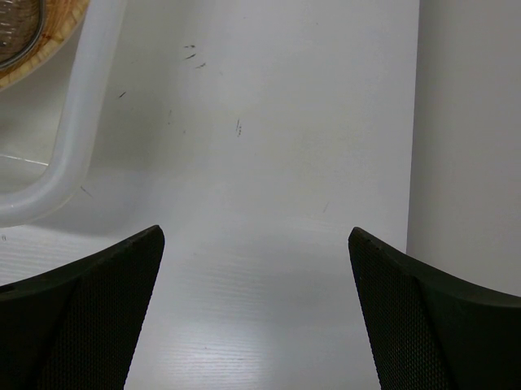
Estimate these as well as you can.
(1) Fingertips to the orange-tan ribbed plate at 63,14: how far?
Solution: 0.268 metres.
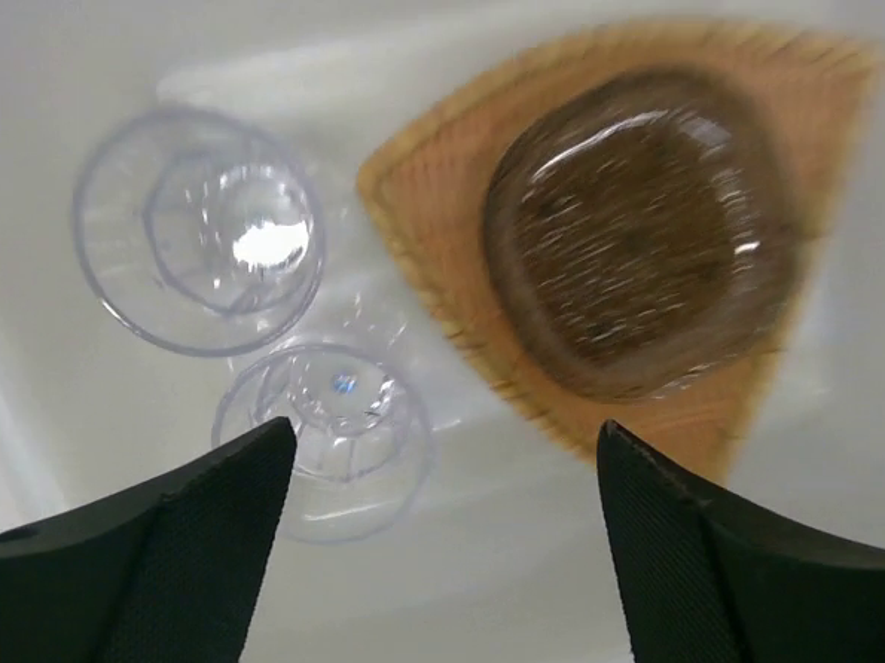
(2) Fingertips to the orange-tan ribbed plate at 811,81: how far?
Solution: 0.241 metres.
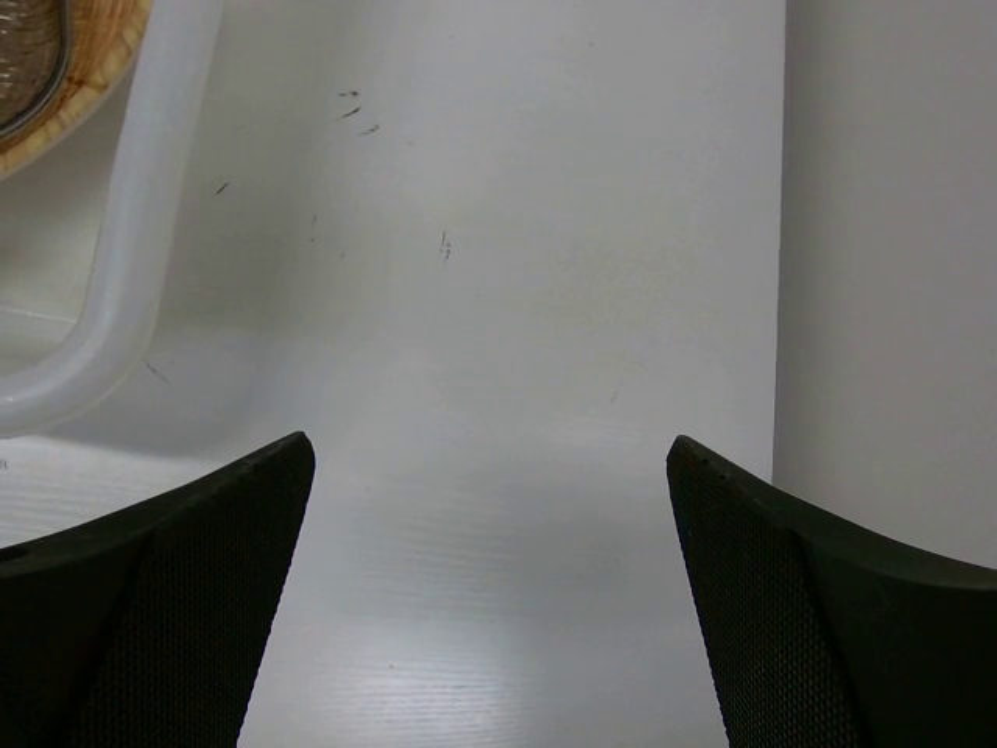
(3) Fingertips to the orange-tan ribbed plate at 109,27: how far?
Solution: 0.278 metres.
